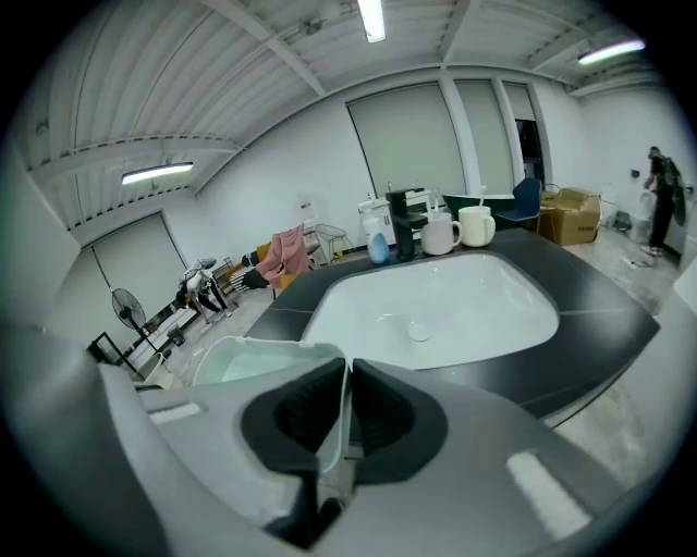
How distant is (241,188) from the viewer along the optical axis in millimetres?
2799

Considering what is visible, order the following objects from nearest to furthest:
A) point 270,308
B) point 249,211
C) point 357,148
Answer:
point 270,308 → point 357,148 → point 249,211

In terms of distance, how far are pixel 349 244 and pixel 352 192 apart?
3.022 ft

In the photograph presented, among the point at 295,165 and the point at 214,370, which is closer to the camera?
the point at 214,370

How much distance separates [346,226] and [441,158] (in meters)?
1.991

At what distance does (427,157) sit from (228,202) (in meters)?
4.071

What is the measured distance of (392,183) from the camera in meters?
2.455

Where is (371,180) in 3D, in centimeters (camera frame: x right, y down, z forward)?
(35.6, -164.2, 246.8)

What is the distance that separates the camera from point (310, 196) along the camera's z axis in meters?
2.693

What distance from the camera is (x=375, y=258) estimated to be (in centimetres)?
45.1

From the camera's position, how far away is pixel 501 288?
0.263 metres

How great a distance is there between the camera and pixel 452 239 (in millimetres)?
370

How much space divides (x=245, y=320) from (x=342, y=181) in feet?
8.677

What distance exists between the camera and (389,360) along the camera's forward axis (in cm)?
34.8

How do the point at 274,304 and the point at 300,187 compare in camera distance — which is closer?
the point at 274,304

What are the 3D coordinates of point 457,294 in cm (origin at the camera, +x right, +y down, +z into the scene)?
(25.5, 3.6, 35.0)

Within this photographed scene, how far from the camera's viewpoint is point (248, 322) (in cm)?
199.6

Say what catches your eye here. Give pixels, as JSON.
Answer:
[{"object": "thin wall", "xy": [330, 350]}]
